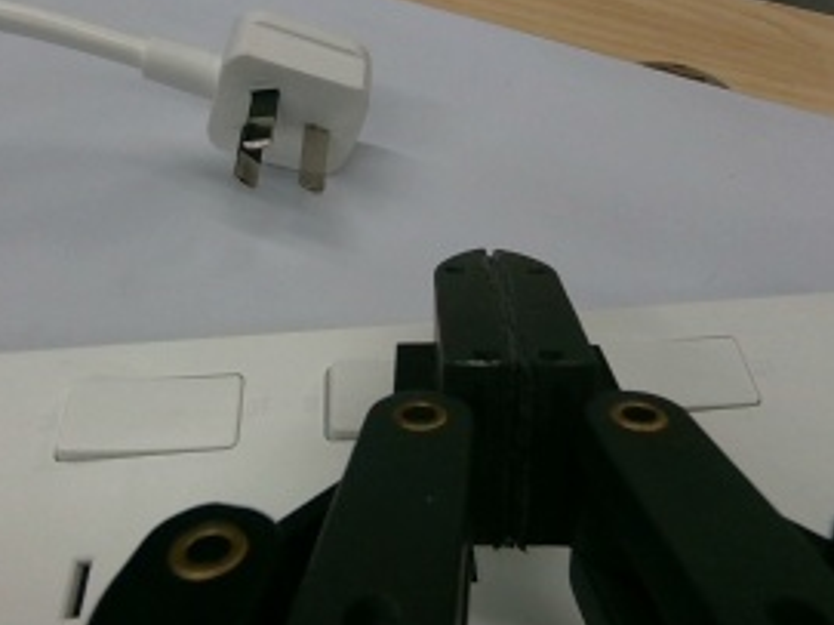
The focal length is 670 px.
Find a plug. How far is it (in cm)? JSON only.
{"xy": [290, 81], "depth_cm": 15.7}
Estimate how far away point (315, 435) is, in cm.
10.9
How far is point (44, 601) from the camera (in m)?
0.094
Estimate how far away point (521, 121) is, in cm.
19.8
